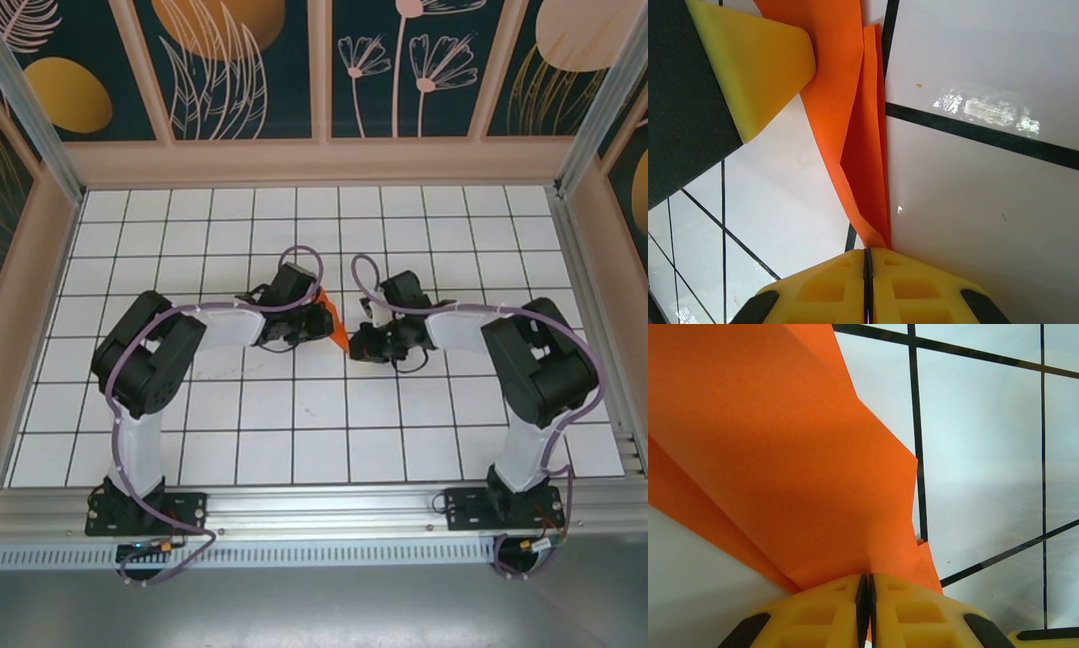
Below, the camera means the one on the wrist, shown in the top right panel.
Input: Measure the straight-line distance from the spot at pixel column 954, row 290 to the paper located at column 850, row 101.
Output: 6.1 cm
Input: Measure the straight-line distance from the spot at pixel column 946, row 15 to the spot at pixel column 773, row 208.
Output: 11.0 cm
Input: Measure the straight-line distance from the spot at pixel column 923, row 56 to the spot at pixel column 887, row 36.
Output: 1.4 cm
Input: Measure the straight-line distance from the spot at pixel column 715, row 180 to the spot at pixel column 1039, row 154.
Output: 17.3 cm
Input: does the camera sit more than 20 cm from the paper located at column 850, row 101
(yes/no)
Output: no
